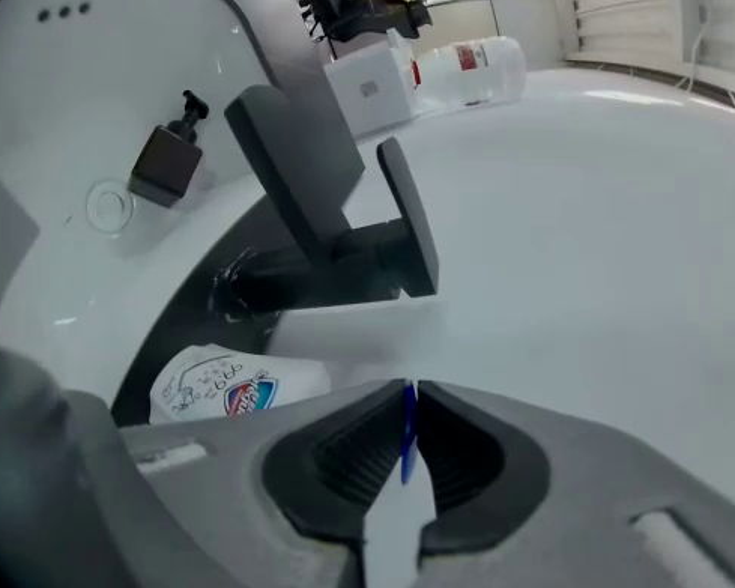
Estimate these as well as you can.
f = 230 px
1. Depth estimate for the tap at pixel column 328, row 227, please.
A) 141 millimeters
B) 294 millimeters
A
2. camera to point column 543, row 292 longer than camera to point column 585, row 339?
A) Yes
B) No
A
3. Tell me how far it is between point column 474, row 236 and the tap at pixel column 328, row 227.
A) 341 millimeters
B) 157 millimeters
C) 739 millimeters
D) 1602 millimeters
B
